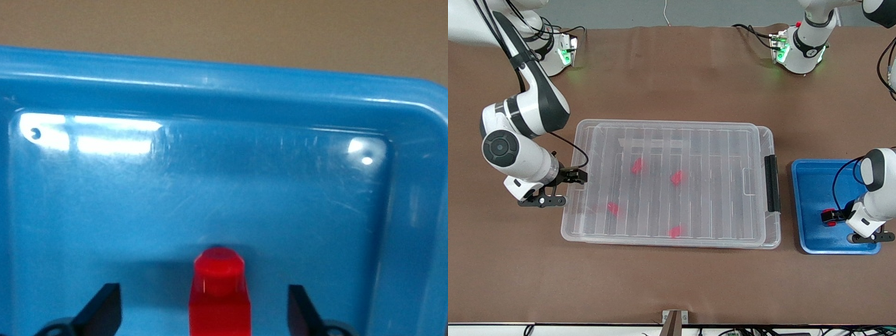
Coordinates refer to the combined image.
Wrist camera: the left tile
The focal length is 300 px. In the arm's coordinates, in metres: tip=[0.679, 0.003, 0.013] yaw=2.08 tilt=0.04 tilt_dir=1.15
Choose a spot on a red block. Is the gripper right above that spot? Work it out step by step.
Red block: at (221, 322)
Going straight down, the gripper lands at: (204, 304)
Gap right in the picture ≈ 0.009 m
Gap up in the picture ≈ 0.000 m
Picture right, in the arm's axes = (cos(yaw), sin(yaw)) = (cos(2.08), sin(2.08)) = (-0.487, 0.873)
Picture up, in the arm's axes = (-sin(yaw), cos(yaw)) = (-0.873, -0.487)
Move = gap right × picture right + gap up × picture up = 0.009 × (-0.487, 0.873) + 0.000 × (-0.873, -0.487) = (-0.004, 0.008) m
Goal = tip + move = (0.679, 0.003) + (-0.004, 0.008) = (0.675, 0.011) m
Length of the move = √((-0.004)² + 0.008²) = 0.009 m
Lined up (within 0.02 m)? 0.009 < 0.02, so yes
